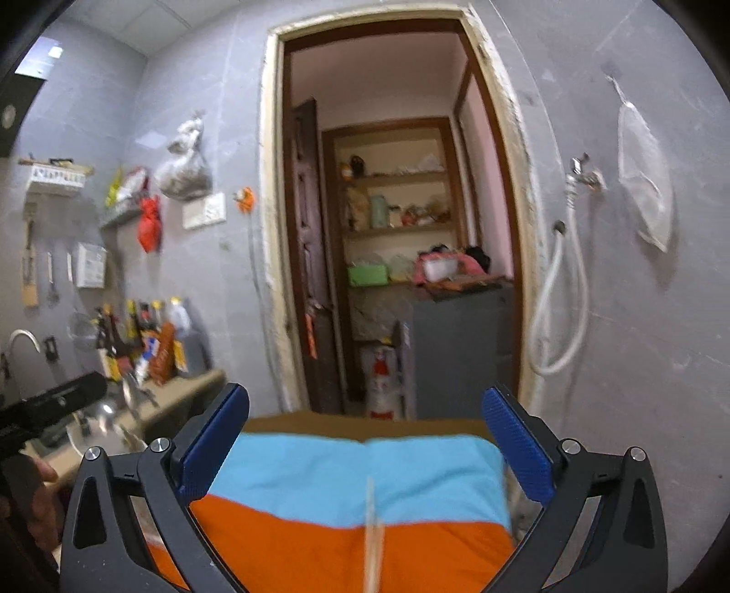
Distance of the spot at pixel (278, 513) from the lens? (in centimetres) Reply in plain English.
From where the picture was taken, the spot at pixel (278, 513) is about 26.1 centimetres away.

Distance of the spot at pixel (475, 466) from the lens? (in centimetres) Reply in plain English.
Along the camera's viewing axis, the spot at pixel (475, 466) is 29.9 centimetres out.

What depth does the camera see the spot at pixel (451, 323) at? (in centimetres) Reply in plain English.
The range from the camera to the spot at pixel (451, 323) is 104.7 centimetres.

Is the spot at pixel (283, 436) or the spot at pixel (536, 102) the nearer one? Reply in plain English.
Between the spot at pixel (283, 436) and the spot at pixel (536, 102), the lens is nearest to the spot at pixel (283, 436).

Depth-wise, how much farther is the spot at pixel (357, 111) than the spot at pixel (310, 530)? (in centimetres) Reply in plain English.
The depth of the spot at pixel (357, 111) exceeds that of the spot at pixel (310, 530) by 153.3 centimetres.

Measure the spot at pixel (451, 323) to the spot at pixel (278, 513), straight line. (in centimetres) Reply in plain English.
Between the spot at pixel (451, 323) and the spot at pixel (278, 513), the distance is 92.3 centimetres.

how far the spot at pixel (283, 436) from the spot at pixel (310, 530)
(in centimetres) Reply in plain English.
distance from the spot at pixel (283, 436) to the spot at pixel (310, 530) is roughly 17.8 centimetres

